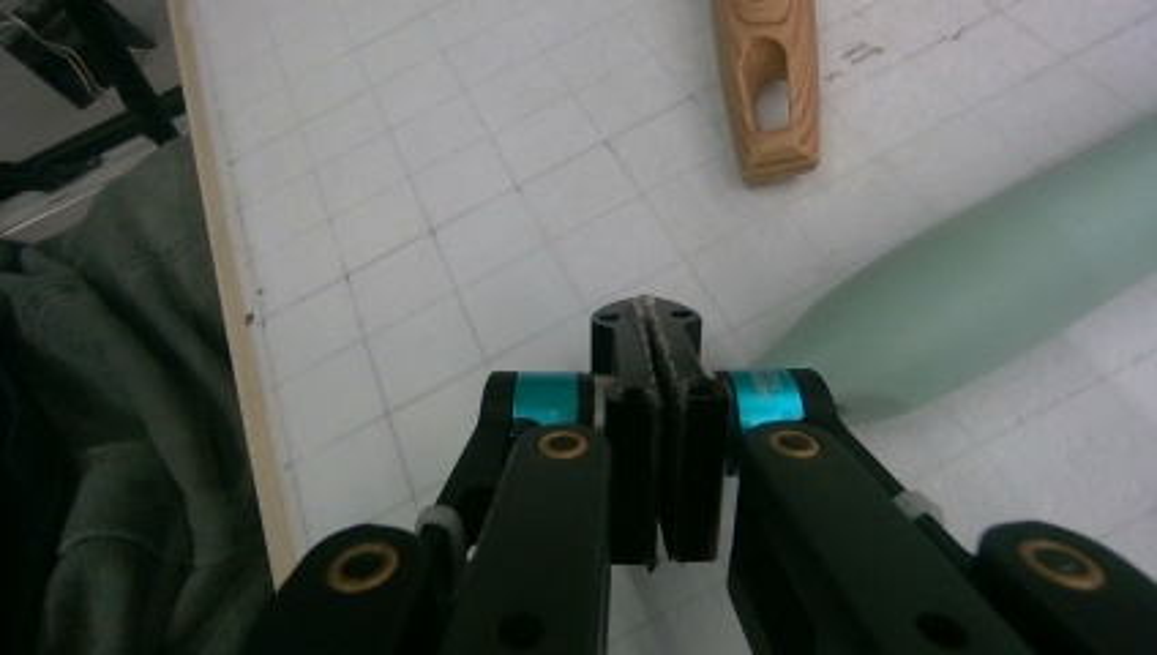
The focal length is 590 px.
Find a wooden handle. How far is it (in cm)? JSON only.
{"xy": [765, 28], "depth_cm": 12.5}
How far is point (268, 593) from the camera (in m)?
0.22
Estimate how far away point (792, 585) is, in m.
0.06
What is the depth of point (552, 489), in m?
0.06
